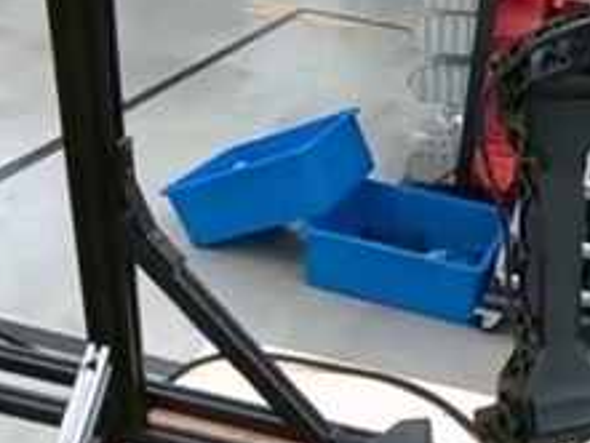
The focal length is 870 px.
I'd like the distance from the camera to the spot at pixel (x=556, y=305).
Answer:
62.6 centimetres.
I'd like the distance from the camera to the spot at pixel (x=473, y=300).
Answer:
252.9 centimetres.
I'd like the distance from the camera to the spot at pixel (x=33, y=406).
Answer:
86.3 centimetres.
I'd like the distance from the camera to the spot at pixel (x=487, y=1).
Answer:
284.1 centimetres.
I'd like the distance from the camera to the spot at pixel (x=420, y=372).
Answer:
235.2 centimetres.
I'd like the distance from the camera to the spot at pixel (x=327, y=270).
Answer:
269.1 centimetres.
